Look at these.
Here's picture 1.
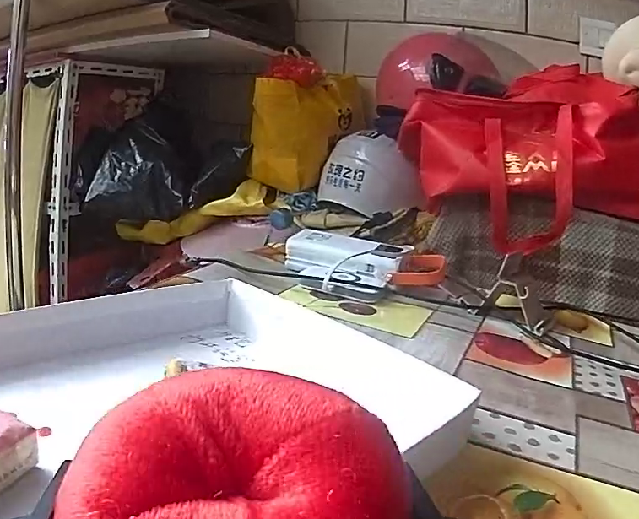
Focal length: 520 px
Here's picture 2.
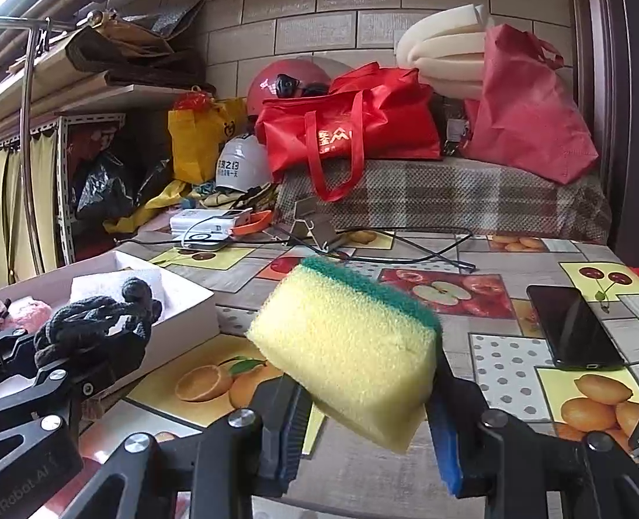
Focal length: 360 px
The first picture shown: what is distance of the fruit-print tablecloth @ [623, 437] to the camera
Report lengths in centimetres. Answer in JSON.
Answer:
{"value_cm": 33.2}
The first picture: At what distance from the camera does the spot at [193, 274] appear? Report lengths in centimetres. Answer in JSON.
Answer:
{"value_cm": 58.6}
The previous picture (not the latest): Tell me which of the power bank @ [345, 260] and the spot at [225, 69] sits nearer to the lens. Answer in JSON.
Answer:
{"value": "power bank @ [345, 260]"}
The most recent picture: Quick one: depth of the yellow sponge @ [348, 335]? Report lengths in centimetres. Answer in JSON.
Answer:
{"value_cm": 7.5}
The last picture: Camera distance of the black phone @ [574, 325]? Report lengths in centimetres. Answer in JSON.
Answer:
{"value_cm": 29.6}
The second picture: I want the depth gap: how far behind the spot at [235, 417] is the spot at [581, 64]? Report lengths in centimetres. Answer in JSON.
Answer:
{"value_cm": 56.7}
